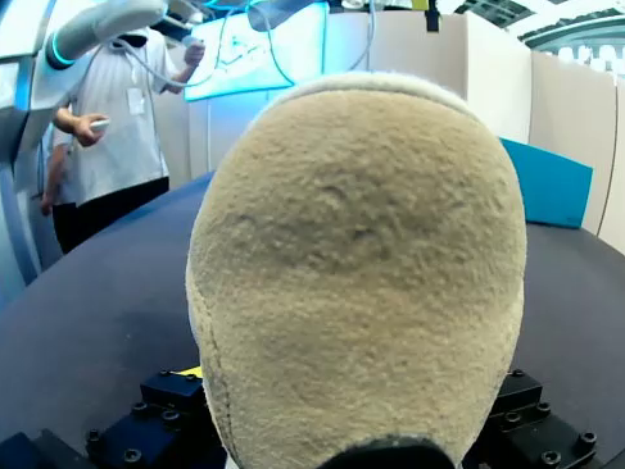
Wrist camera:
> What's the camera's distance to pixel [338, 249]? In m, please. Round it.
Approximately 0.04 m.
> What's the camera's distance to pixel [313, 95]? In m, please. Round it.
Approximately 0.05 m.
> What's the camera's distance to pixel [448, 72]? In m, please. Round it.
Approximately 1.37 m.
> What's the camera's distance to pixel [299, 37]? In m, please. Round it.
Approximately 1.43 m.
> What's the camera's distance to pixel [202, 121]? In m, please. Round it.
Approximately 1.82 m.
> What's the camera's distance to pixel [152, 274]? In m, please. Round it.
Approximately 0.23 m.
